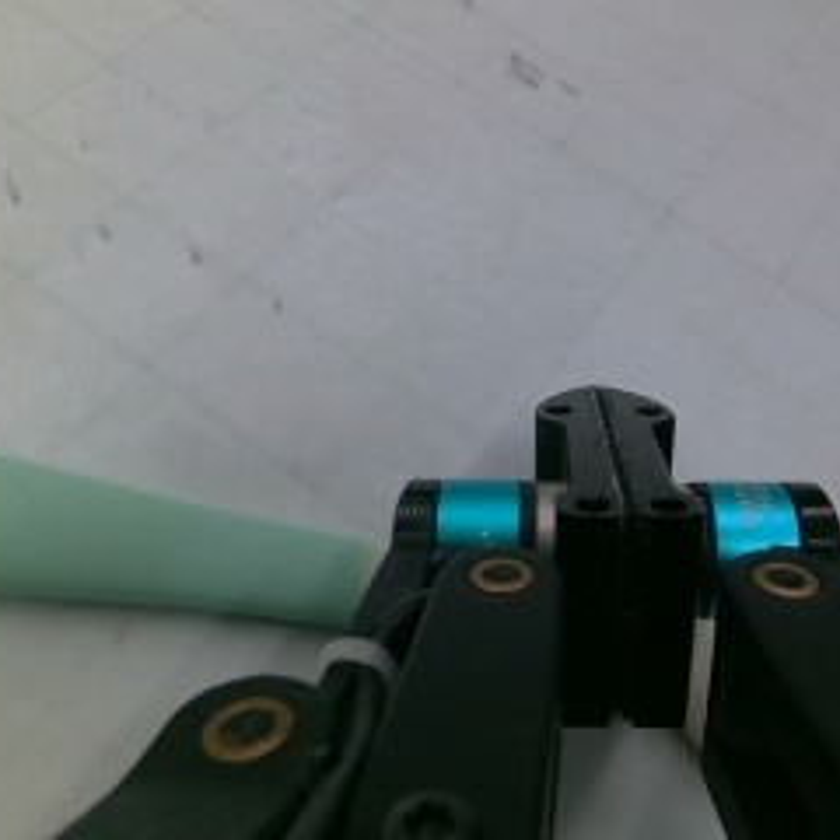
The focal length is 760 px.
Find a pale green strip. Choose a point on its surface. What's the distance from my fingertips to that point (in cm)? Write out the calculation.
Where the fingertips would meet: at (590, 470), depth ≈ 11.4 cm
Pale green strip: at (43, 526), depth ≈ 9.5 cm
Ahead = object depth − fingertip depth = 9.5 − 11.4 = -1.9 cm
Right of the fingertips ≈ -7.0 cm
Down from the fingertips ≈ 0.6 cm
Total distance = √(ahead² + right² + down²) = √((-1.9)² + (-7.0)² + 0.6²) = 7.3 cm
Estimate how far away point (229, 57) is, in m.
0.138
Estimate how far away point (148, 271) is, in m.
0.117
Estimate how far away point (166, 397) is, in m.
0.109
